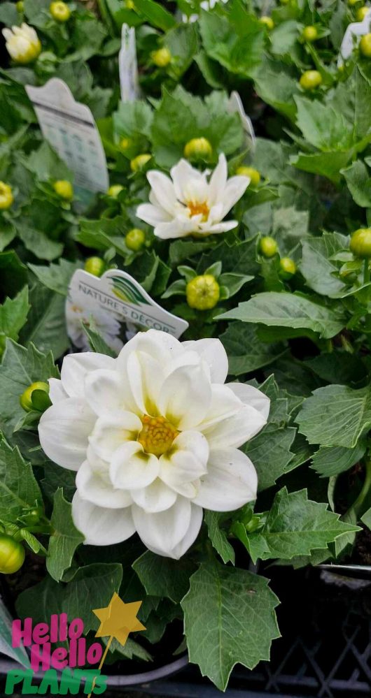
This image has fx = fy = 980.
lens-to-large white dahlia bloom at (152, 439) distance (inches) ... 15.9
range to the printed plant tag at (115, 309) (inches) ... 20.5
the green leaf at (227, 620) depth from viewpoint (inches) ... 17.2
lens-to-white flower petal at (66, 432) distance (inches) ... 15.6
camera depth of the surface at (136, 13) (inches) ... 27.0
measured depth of the surface at (221, 281) (inches) ... 20.7
real distance the large white dahlia bloom at (152, 439) to the green leaf at (227, 620) (inches) ... 3.8
the surface at (66, 44) depth estimate (inches) ... 27.4
